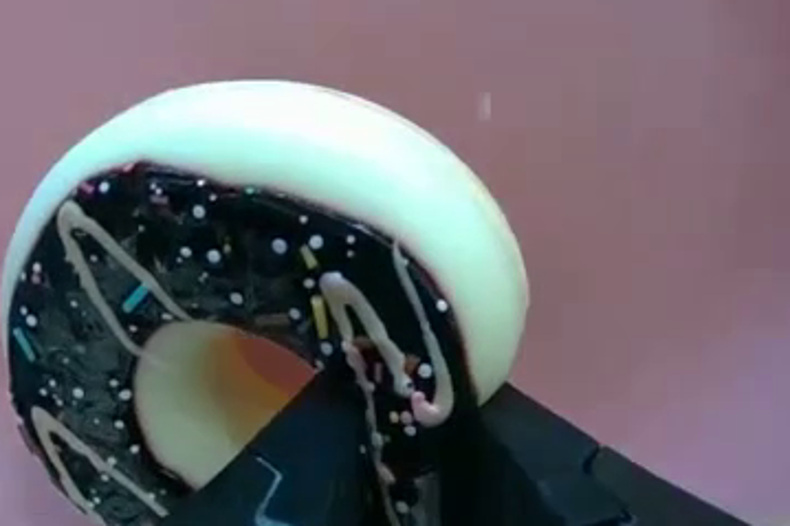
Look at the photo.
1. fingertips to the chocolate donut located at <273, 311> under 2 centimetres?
nope
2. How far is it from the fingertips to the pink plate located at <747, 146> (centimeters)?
7.9 centimetres
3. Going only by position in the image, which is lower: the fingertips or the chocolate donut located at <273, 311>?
the fingertips
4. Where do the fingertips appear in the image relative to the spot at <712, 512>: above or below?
above
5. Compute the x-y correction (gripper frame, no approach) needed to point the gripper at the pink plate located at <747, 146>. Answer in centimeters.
6.3 centimetres to the right, then 3.2 centimetres up
